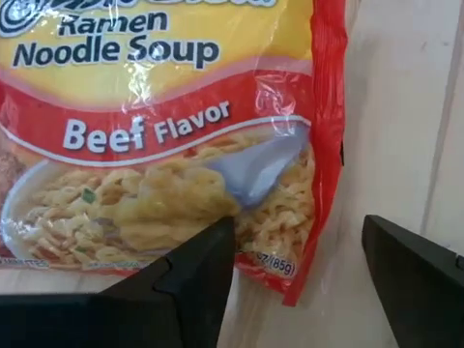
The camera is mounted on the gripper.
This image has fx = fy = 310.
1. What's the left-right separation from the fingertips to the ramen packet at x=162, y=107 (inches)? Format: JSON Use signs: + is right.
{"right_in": -1.8}
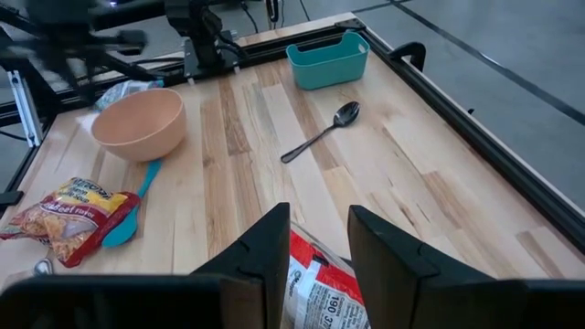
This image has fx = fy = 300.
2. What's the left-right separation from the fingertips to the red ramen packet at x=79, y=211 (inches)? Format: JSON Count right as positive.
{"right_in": -11.5}
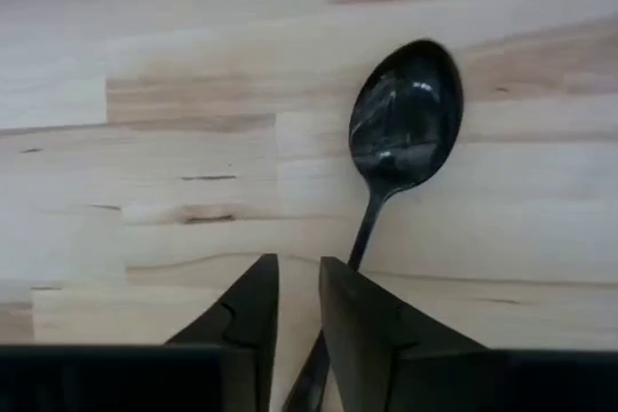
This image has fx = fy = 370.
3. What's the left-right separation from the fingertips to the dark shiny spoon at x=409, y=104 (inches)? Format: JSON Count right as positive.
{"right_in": 1.8}
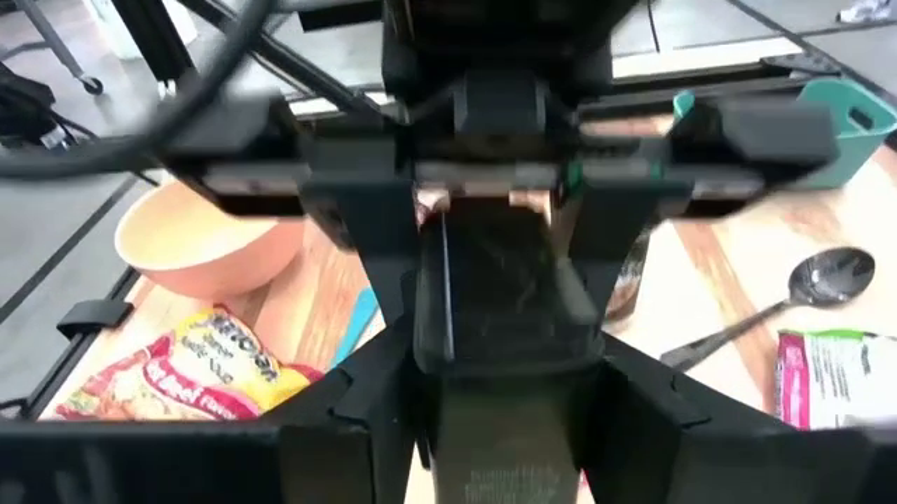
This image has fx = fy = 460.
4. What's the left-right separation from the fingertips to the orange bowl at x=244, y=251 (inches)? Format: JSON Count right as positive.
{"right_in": -6.3}
